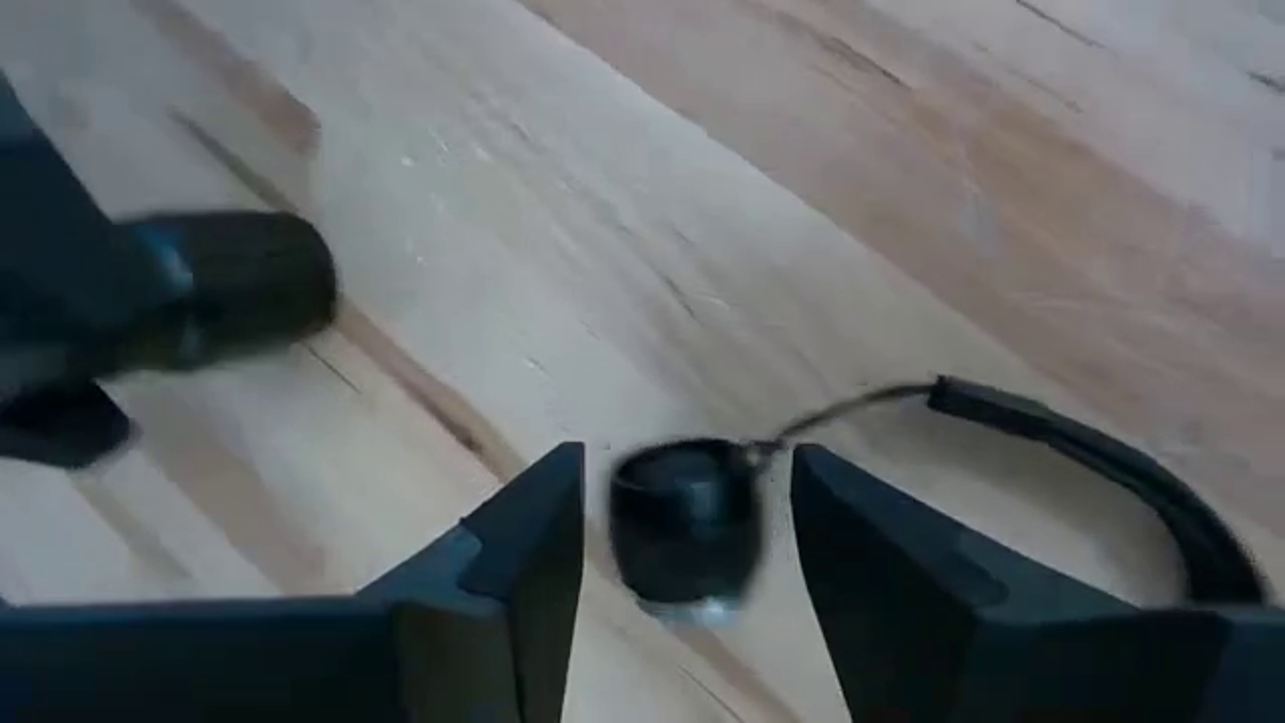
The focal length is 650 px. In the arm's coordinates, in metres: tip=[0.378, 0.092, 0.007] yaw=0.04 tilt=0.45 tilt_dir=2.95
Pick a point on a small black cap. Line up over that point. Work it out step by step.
Small black cap: at (681, 527)
Going straight down, the gripper lands at: (739, 430)
Gap right in the image ≈ -0.006 m
Gap up in the image ≈ -0.015 m
Image right, in the arm's axes = (cos(yaw), sin(yaw)) = (cos(0.04), sin(0.04)) = (0.999, 0.040)
Image up, in the arm's axes = (-sin(yaw), cos(yaw)) = (-0.040, 0.999)
Move = gap right · image right + gap up · image up = -0.006 · (0.999, 0.040) + (-0.015) · (-0.040, 0.999) = (-0.005, -0.015) m
Target = tip + move = (0.378, 0.092) + (-0.005, -0.015) = (0.373, 0.077) m
Distance to move = √((-0.005)² + (-0.015)²) = 0.016 m
Lined up already (within 0.02 m)? 0.016 < 0.02, so yes
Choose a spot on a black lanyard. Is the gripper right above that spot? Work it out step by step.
Black lanyard: at (1109, 458)
Going straight down, the gripper lands at: (739, 430)
Gap right in the image ≈ 0.061 m
Gap up in the image ≈ 0.005 m, ignoring height (the point only appears below the landing spot because of the viewpoint)
Image right, in the arm's axes = (cos(yaw), sin(yaw)) = (cos(0.04), sin(0.04)) = (0.999, 0.040)
Image up, in the arm's axes = (-sin(yaw), cos(yaw)) = (-0.040, 0.999)
Move = gap right · image right + gap up · image up = 0.061 · (0.999, 0.040) + 0.005 · (-0.040, 0.999) = (0.061, 0.007) m
Target = tip + move = (0.378, 0.092) + (0.061, 0.007) = (0.439, 0.099) m
Distance to move = √(0.061² + 0.007²) = 0.061 m
Lined up (within 0.02 m)? 0.061 ≥ 0.02, so no
